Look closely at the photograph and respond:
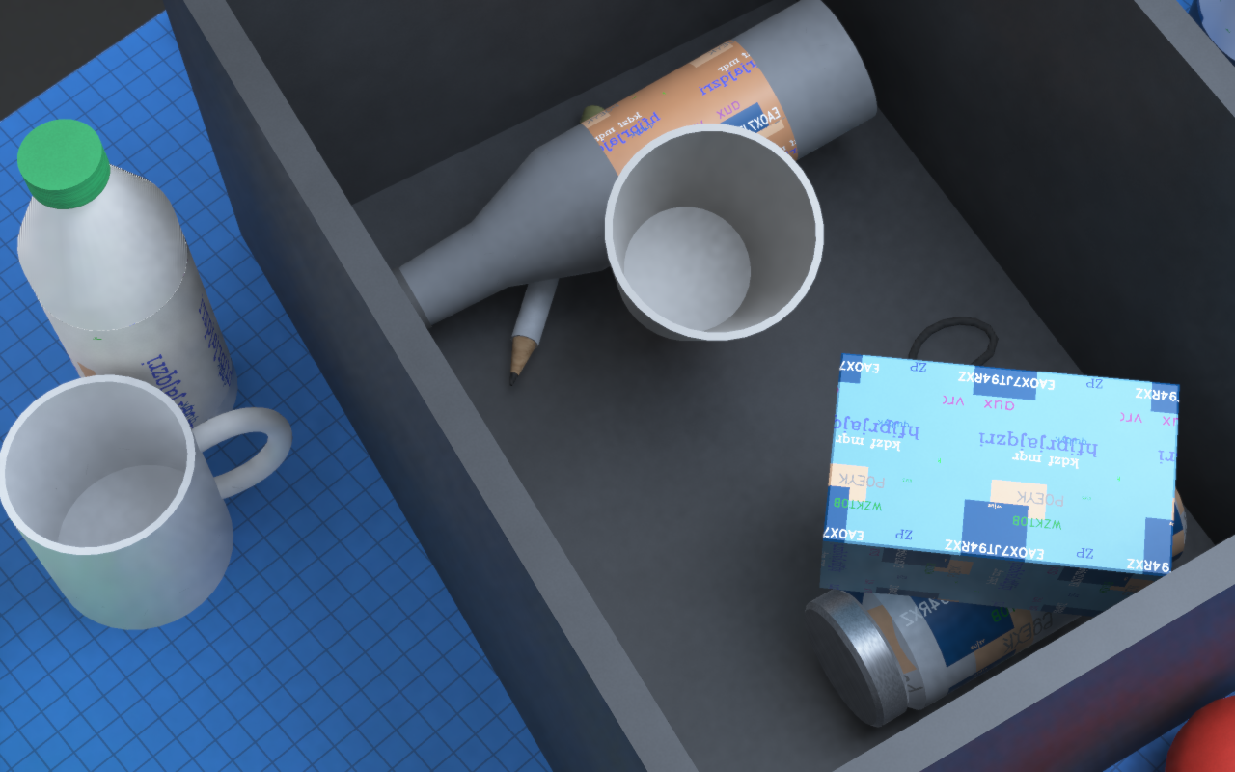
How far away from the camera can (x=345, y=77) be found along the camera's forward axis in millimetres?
848

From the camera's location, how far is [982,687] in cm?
60.0

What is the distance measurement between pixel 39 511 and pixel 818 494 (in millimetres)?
323

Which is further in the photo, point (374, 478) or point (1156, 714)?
point (374, 478)

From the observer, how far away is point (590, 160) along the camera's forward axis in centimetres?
85.5

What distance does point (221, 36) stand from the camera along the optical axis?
70.6 centimetres

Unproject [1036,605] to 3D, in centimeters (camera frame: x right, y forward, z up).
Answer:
(15.8, 76.7, -8.3)

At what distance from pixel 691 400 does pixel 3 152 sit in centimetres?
34.4

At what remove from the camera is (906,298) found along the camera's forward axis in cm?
90.6

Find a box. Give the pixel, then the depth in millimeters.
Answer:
(999, 484), 717 millimeters

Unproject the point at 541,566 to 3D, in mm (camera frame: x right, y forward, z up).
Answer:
(-23, 618, -55)

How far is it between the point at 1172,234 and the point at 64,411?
1.433 feet

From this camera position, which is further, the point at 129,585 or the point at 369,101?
the point at 369,101

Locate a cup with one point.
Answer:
(712,234)

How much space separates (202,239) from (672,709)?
307 mm

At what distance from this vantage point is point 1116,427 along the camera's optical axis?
0.720 m

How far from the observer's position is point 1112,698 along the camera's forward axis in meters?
0.670

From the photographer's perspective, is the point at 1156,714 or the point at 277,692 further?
the point at 277,692

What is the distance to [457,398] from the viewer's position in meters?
0.643
